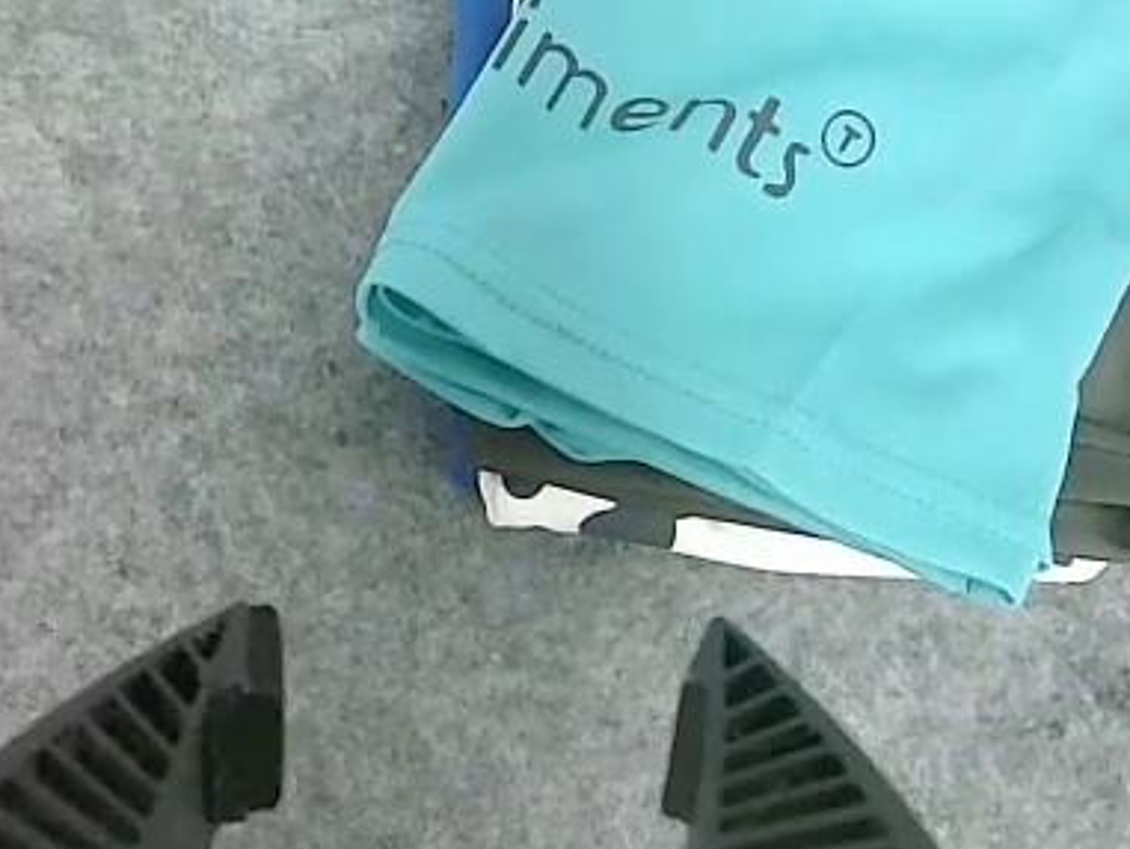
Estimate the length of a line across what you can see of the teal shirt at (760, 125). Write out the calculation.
Actual size ~ 13.2 cm
Edges: (518, 25), (1129, 279)
Apparent size = sqrt((1129 - 518)**2 + (279 - 25)**2) = 662 px
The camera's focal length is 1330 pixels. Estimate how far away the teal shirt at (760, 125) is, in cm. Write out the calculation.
Depth = focal length * actual size / apparent size = 1330 * 13.2 / 662 = 26.5 cm
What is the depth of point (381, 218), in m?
0.315
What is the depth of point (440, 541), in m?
0.302
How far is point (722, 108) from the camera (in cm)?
27.4
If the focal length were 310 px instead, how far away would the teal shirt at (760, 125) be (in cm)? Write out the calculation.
Depth = focal length * actual size / apparent size = 310 * 13.2 / 662 = 6.2 cm
